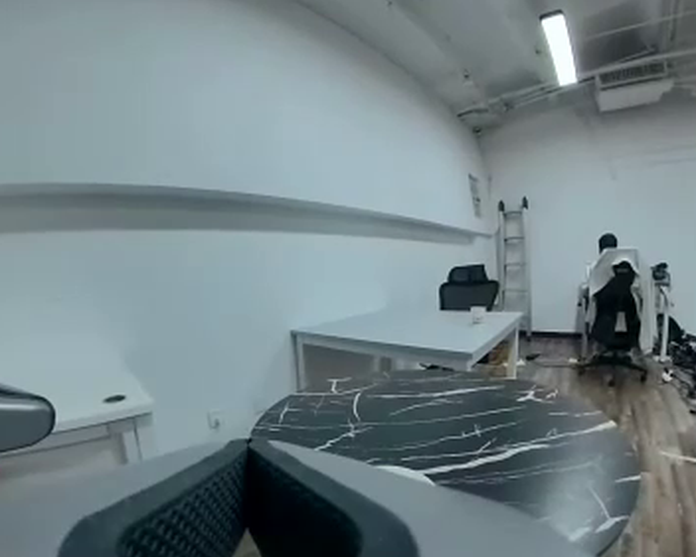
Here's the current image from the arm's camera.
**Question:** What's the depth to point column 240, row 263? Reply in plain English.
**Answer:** 1.4 meters.

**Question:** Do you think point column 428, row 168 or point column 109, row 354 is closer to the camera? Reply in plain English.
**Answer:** It looks like point column 109, row 354 is nearer.

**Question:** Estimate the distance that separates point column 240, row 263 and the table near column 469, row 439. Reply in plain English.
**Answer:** That's roughly 1.2 meters.

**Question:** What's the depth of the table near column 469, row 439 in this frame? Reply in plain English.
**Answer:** Somewhere near 0.6 meters.

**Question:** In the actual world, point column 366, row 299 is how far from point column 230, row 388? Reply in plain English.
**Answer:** About 1.2 meters apart.

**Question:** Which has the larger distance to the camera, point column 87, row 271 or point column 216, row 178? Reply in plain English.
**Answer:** It's point column 216, row 178.

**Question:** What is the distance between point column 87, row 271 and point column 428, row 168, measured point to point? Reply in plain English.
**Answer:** 2.9 meters

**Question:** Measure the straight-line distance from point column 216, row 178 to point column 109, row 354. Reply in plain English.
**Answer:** roughly 0.9 meters

